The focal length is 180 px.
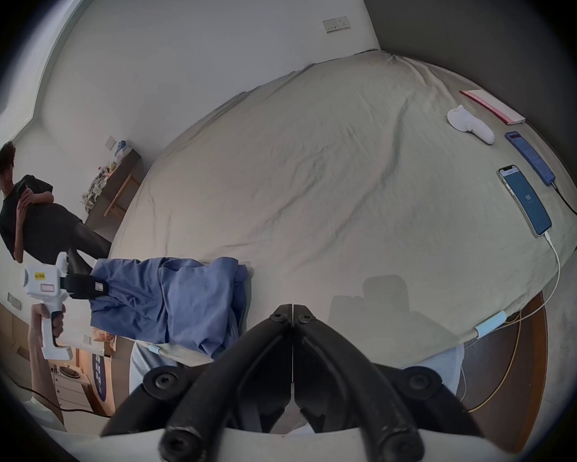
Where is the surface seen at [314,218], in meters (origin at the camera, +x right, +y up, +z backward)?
(0.042, 0.020, -0.296)

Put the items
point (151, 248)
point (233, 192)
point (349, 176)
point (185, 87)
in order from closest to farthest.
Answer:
point (349, 176) < point (233, 192) < point (151, 248) < point (185, 87)

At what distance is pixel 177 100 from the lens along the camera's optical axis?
1.038 m

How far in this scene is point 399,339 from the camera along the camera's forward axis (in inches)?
6.39

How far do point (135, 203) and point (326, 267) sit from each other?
1234 millimetres

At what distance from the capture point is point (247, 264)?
0.305 meters

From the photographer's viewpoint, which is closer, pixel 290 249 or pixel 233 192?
pixel 290 249

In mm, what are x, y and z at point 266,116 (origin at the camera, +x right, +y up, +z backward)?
(-88, 444, -620)

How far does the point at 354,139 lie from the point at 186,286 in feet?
1.413

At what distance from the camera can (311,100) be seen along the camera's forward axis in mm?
552

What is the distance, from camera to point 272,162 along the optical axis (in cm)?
42.4

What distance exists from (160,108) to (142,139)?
1.322 ft

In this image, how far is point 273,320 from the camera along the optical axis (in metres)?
0.088

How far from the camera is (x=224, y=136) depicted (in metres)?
0.690

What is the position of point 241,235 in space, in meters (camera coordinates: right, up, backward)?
(-0.089, -0.009, -0.344)

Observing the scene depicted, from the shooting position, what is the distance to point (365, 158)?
0.316 m

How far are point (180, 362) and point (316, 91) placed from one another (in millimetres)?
925

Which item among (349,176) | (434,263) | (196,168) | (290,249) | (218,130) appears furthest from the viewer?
(218,130)

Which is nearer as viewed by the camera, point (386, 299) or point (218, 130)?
point (386, 299)

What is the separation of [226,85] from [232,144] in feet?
2.986

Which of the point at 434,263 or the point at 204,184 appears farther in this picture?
the point at 204,184

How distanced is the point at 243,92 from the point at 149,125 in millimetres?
917

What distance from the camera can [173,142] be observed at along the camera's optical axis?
1.262 m
